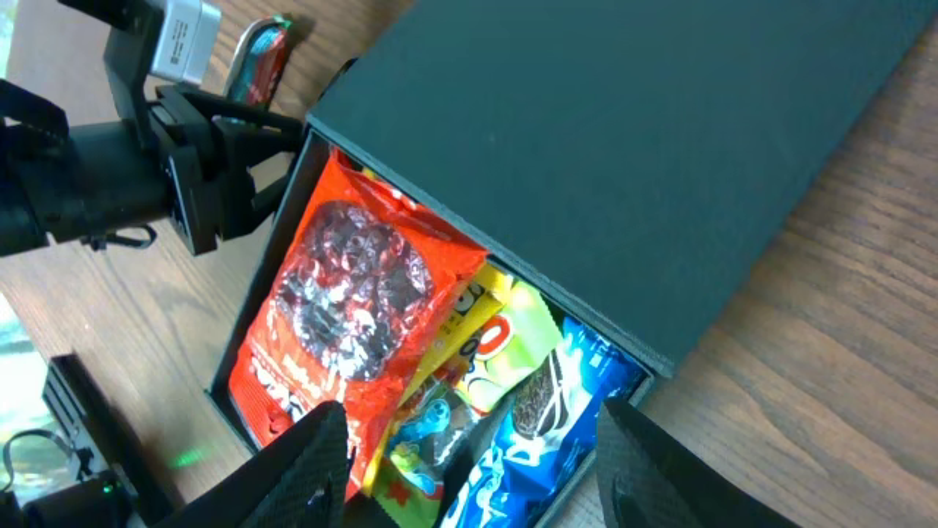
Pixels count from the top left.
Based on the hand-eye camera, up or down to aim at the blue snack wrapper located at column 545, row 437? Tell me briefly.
Down in the wrist-cam view.

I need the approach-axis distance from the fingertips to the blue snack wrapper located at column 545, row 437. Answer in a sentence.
It's 9.4 cm.

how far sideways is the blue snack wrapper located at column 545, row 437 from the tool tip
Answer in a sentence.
I'd say 3.7 cm right.

